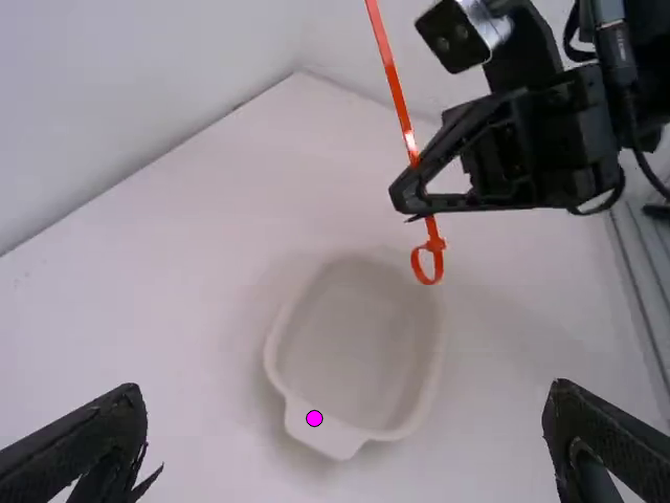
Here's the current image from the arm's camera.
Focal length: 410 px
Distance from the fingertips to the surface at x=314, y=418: 220 mm.
